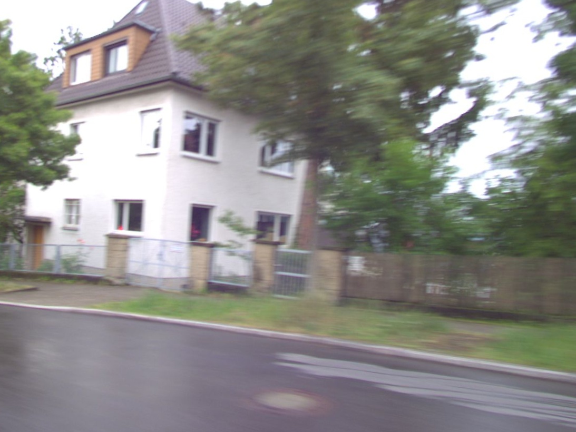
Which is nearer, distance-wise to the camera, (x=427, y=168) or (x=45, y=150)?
(x=427, y=168)

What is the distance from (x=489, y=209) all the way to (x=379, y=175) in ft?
10.5

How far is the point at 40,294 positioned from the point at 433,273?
10.0 metres

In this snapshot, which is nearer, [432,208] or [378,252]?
[378,252]

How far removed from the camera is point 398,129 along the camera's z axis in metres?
9.86

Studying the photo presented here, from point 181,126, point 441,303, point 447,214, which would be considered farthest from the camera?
point 181,126

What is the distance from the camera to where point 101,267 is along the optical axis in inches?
734

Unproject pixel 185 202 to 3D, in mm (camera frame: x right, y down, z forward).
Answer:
(-3490, -471, 17582)

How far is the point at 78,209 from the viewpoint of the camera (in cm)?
2003

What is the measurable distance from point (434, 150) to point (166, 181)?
856 centimetres

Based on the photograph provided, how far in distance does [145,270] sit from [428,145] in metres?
9.84

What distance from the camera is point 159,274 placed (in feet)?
49.8

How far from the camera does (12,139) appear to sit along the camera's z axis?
13.0 metres

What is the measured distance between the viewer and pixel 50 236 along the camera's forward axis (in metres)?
20.9

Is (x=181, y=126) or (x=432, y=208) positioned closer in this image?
(x=432, y=208)

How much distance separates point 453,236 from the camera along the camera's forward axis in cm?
1498

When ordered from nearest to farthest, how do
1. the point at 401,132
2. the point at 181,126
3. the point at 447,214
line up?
1. the point at 401,132
2. the point at 447,214
3. the point at 181,126

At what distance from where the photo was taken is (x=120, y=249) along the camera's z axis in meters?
15.5

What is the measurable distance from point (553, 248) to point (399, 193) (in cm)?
332

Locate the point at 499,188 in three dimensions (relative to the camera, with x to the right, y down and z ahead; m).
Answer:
(7.46, -0.94, 20.35)

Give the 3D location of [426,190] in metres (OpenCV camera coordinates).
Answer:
(2.93, -0.52, 12.03)

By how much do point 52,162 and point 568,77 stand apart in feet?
43.3

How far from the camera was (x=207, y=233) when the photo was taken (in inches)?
752
